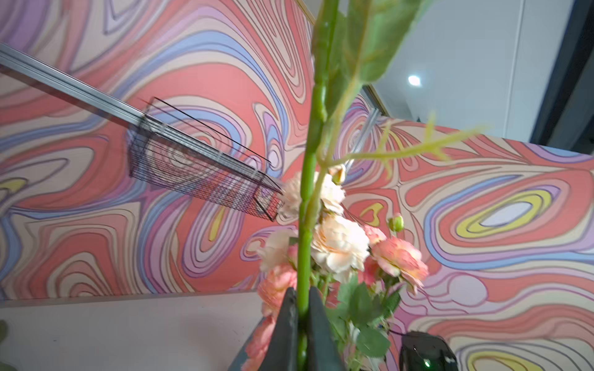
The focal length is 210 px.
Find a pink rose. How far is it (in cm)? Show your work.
Location: (281, 279)
Endpoints: (262, 309), (291, 265)
Size in pixels = sqrt((291 - 262)^2 + (309 - 265)^2) = 53 px
True size: about 5.8 cm
Distance from the camera = focal length * true size / size in pixels = 210 * 5.8 / 53 = 23.0 cm
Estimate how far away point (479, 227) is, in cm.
63.5
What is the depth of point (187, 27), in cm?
49.3
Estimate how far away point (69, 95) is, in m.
0.413
